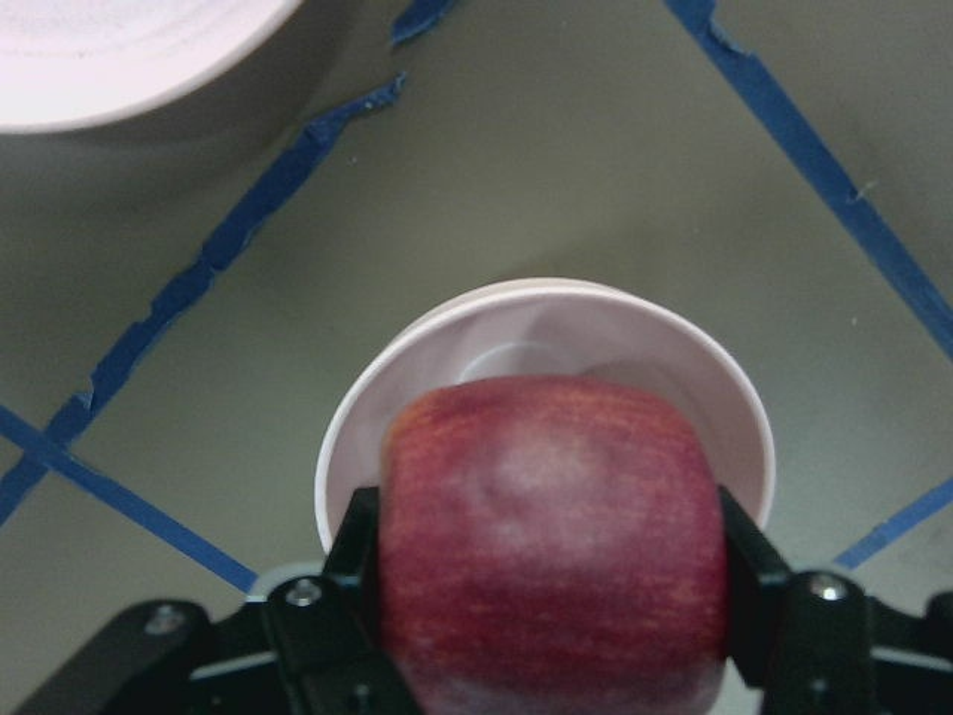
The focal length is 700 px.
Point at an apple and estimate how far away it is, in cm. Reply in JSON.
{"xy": [554, 572], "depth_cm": 12.1}
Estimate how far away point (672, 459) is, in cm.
13.5
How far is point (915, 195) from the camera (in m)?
0.210
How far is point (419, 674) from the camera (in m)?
0.121
